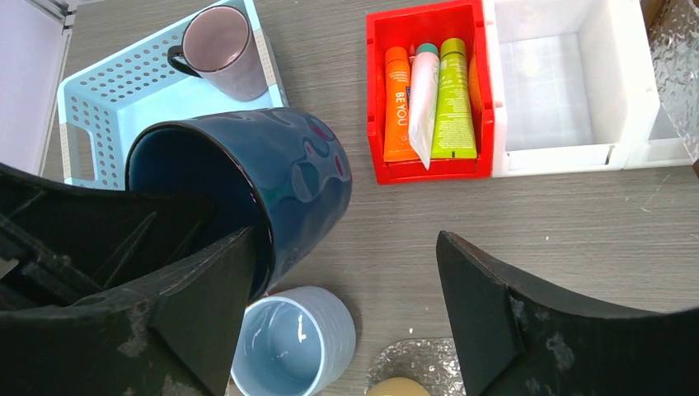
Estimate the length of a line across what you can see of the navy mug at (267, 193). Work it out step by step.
Actual span: about 8.4 cm
Edge pixels: (184, 119), (319, 240)
Span in pixels = sqrt((319 - 184)^2 + (240 - 119)^2) = 181 px
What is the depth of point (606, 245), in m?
0.355
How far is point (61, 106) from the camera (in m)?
0.467
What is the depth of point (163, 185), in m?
0.182
